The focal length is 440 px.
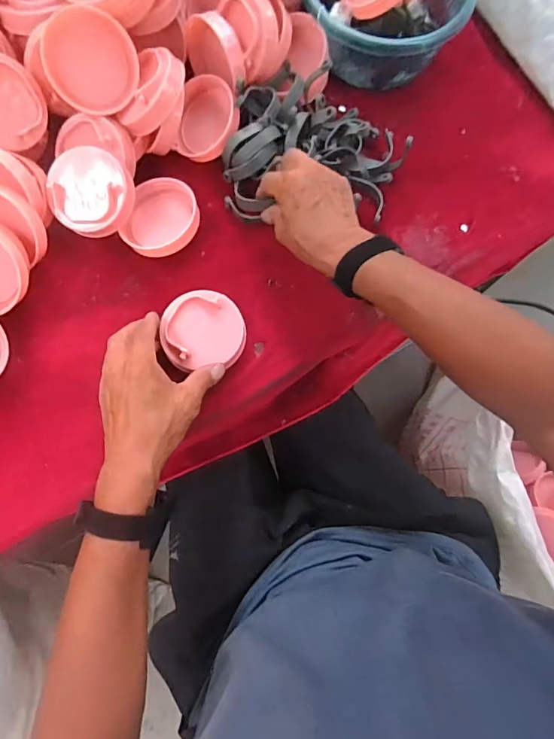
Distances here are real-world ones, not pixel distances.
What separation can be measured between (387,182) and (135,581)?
51.2 cm

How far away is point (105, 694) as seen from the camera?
336 millimetres

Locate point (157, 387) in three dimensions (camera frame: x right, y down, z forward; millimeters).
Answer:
(-110, 17, 405)

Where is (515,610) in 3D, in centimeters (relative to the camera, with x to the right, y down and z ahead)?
(16.5, 16.7, 30.3)

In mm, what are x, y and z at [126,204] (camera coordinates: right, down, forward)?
(-168, -185, 491)

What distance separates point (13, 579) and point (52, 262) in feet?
1.613

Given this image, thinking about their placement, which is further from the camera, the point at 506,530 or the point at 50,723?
the point at 506,530

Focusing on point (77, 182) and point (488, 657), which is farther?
point (77, 182)

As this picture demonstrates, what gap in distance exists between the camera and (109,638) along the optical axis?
1.126 ft

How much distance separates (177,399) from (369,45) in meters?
0.479

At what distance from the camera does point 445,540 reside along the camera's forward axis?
50.4 centimetres

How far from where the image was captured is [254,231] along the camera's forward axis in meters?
0.531

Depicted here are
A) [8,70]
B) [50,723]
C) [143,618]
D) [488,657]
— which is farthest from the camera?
[8,70]

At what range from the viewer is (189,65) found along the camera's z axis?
554mm

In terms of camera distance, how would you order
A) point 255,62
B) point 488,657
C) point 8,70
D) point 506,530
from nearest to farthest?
point 488,657, point 8,70, point 255,62, point 506,530

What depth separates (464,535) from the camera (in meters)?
0.544

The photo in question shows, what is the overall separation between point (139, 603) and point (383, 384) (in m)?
0.995

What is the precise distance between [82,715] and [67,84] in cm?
58.5

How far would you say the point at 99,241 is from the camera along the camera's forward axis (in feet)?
1.638

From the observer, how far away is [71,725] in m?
0.322

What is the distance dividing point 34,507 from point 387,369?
980 millimetres

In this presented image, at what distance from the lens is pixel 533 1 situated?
1.740 ft
